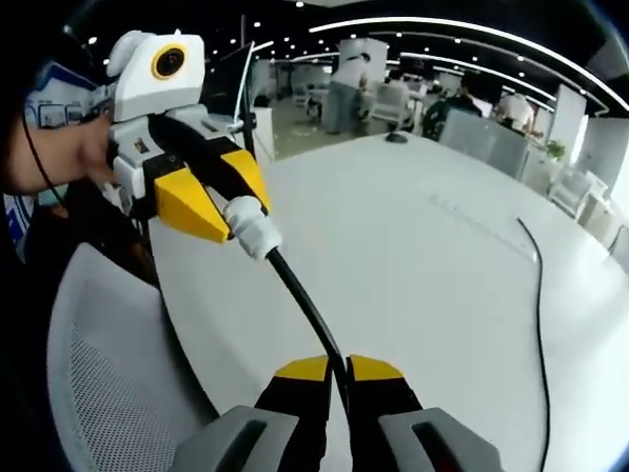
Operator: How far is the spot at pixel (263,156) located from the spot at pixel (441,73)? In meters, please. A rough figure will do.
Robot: 4.20 meters
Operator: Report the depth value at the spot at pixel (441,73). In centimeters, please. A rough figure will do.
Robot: 313 centimeters
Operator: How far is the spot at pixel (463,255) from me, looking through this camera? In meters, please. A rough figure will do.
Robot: 0.34 meters
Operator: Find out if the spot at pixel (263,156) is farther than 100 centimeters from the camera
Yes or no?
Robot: Yes
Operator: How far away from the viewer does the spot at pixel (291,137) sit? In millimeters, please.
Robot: 3421 millimeters
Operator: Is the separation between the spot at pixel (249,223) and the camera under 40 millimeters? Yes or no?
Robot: No
